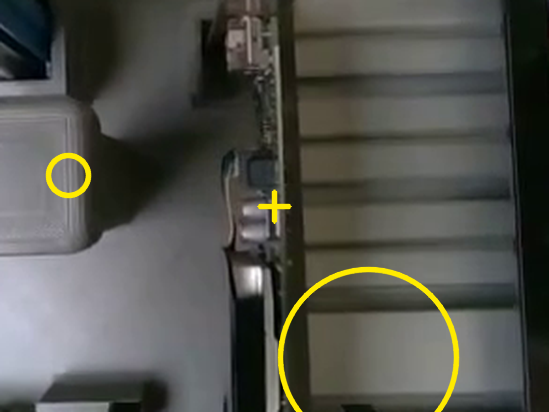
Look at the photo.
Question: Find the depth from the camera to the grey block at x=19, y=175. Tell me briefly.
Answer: Somewhere near 12.8 cm.

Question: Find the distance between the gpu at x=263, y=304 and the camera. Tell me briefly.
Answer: Close to 19.8 cm.

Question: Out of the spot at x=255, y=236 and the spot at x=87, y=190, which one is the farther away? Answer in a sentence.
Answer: The spot at x=255, y=236, it's more distant.

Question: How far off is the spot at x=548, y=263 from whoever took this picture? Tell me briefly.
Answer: 26.9 cm from the camera.

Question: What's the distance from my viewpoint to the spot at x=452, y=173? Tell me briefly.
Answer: Depth: 28.4 cm.

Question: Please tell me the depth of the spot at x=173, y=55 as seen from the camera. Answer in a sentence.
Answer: Its depth is about 27.0 cm.

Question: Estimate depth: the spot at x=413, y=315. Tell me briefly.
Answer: Depth: 28.5 cm.

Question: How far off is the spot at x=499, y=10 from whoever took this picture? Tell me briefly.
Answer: Depth: 28.2 cm.

